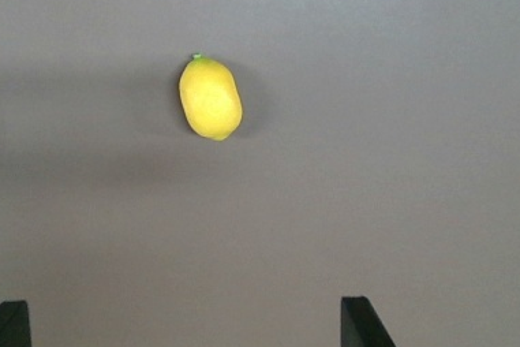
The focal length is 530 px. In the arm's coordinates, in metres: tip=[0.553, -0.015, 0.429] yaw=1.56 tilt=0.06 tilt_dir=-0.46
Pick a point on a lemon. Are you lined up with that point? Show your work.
Lemon: pixel (208, 86)
Going straight down, the gripper lands at: (217, 107)
Offset right in the image ≈ -0.009 m
Offset up in the image ≈ 0.021 m
Image right, in the arm's axes = (cos(yaw), sin(yaw)) = (cos(1.56), sin(1.56)) = (0.011, 1.000)
Image up, in the arm's axes = (-sin(yaw), cos(yaw)) = (-1.000, 0.011)
Move = offset right × image right + offset up × image up = -0.009 × (0.011, 1.000) + 0.021 × (-1.000, 0.011) = (-0.021, -0.009) m
New position = tip + move = (0.553, -0.015) + (-0.021, -0.009) = (0.532, -0.024) m
Length of the move = √((-0.021)² + (-0.009)²) = 0.023 m
Lined up (within 0.02 m)? 0.023 ≥ 0.02, so no
